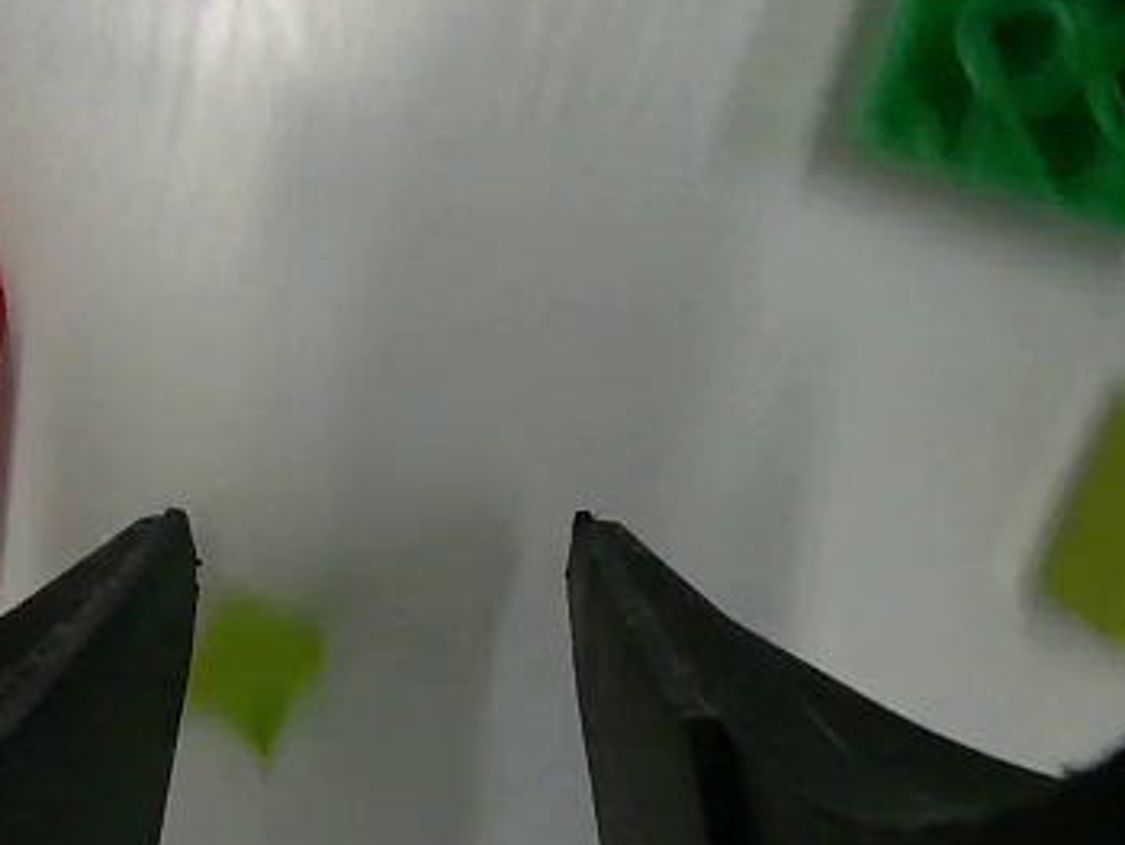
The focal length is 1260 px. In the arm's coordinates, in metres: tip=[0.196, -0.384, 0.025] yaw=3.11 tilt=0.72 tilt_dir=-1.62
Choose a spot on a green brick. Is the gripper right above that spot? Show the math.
Green brick: at (1081, 53)
Spot straight below the gripper: (379, 508)
Offset right in the image ~ 0.080 m
Offset up in the image ~ 0.057 m
Image right, in the arm's axes = (cos(yaw), sin(yaw)) = (cos(3.11), sin(3.11)) = (-1.000, 0.032)
Image up, in the arm's axes = (-sin(yaw), cos(yaw)) = (-0.032, -1.000)
Move = offset right * image right + offset up * image up = 0.080 * (-1.000, 0.032) + 0.057 * (-0.032, -1.000) = (-0.082, -0.054) m
Target = tip + move = (0.196, -0.384) + (-0.082, -0.054) = (0.114, -0.438) m
Distance to move = sqrt((-0.082)**2 + (-0.054)**2) = 0.098 m
Lined up (within 0.02 m)? 0.098 >= 0.02, so no
